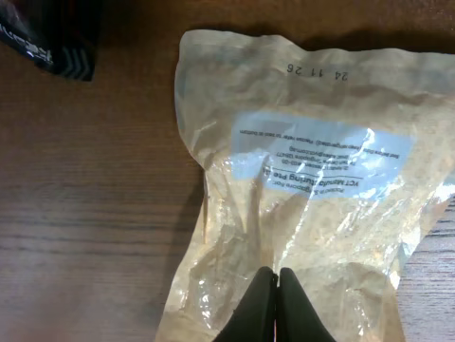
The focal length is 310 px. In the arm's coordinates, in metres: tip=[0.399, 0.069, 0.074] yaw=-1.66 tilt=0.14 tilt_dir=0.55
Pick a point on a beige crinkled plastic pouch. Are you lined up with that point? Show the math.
Beige crinkled plastic pouch: pixel (354, 256)
Spot straight below the gripper: (283, 209)
Error right in the picture ≈ 0.037 m
Error up in the picture ≈ -0.029 m
Picture right, in the arm's axes = (cos(yaw), sin(yaw)) = (cos(-1.66), sin(-1.66)) = (-0.089, -0.996)
Picture up, in the arm's axes = (-sin(yaw), cos(yaw)) = (0.996, -0.089)
Move = error right × picture right + error up × picture up = 0.037 × (-0.089, -0.996) + (-0.029) × (0.996, -0.089) = (-0.032, -0.034) m
Goal = tip + move = (0.399, 0.069) + (-0.032, -0.034) = (0.367, 0.035) m
Distance to move = √((-0.032)² + (-0.034)²) = 0.047 m
Lined up (within 0.02 m)? 0.047 ≥ 0.02, so no
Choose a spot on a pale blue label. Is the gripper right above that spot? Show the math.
Pale blue label: pixel (323, 163)
Spot straight below the gripper: (283, 209)
Error right in the picture ≈ 0.017 m
Error up in the picture ≈ 0.023 m
Picture right, in the arm's axes = (cos(yaw), sin(yaw)) = (cos(-1.66), sin(-1.66)) = (-0.089, -0.996)
Picture up, in the arm's axes = (-sin(yaw), cos(yaw)) = (0.996, -0.089)
Move = error right × picture right + error up × picture up = 0.017 × (-0.089, -0.996) + 0.023 × (0.996, -0.089) = (0.021, -0.019) m
Goal = tip + move = (0.399, 0.069) + (0.021, -0.019) = (0.420, 0.050) m
Distance to move = √(0.021² + (-0.019)²) = 0.028 m
Lined up (within 0.02 m)? 0.028 ≥ 0.02, so no
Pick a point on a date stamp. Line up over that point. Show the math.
Date stamp: pixel (319, 70)
Spot straight below the gripper: (283, 209)
Error right in the picture ≈ 0.014 m
Error up in the picture ≈ 0.063 m
Picture right, in the arm's axes = (cos(yaw), sin(yaw)) = (cos(-1.66), sin(-1.66)) = (-0.089, -0.996)
Picture up, in the arm's axes = (-sin(yaw), cos(yaw)) = (0.996, -0.089)
Move = error right × picture right + error up × picture up = 0.014 × (-0.089, -0.996) + 0.063 × (0.996, -0.089) = (0.062, -0.020) m
Goal = tip + move = (0.399, 0.069) + (0.062, -0.020) = (0.461, 0.049) m
Distance to move = √(0.062² + (-0.020)²) = 0.065 m
Already lined up (within 0.02 m)? 0.065 ≥ 0.02, so no
